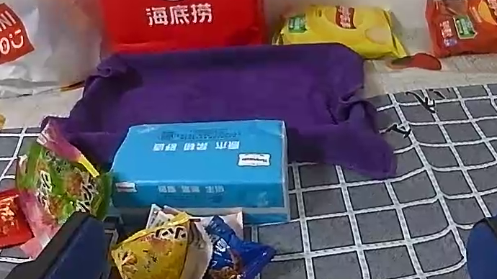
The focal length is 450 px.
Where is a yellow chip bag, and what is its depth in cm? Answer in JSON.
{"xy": [358, 27], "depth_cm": 63.9}
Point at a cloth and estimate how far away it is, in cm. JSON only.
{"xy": [302, 85], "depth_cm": 56.2}
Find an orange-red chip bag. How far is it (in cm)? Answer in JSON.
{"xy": [462, 24], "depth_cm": 63.6}
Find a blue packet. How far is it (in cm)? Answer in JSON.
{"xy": [234, 264], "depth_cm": 31.5}
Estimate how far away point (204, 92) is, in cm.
57.2
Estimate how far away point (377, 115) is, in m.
0.502
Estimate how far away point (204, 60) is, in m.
0.612
